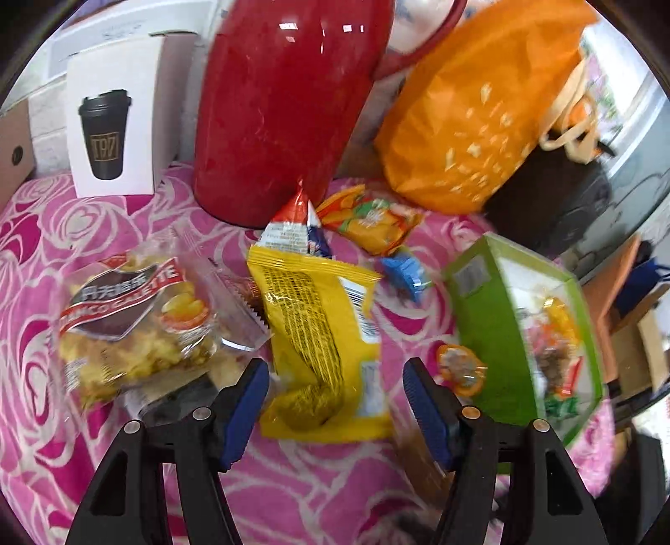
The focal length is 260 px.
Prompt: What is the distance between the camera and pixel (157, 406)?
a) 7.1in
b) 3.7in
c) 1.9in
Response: b)

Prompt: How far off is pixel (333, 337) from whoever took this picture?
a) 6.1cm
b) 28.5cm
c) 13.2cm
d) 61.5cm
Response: c)

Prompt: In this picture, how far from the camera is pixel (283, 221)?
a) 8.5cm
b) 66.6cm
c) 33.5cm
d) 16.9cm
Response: d)

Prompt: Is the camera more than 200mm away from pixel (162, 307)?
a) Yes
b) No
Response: b)

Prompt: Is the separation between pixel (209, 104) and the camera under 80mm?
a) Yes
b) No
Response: b)

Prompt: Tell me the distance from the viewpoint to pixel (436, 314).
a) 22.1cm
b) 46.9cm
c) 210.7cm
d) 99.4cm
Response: a)

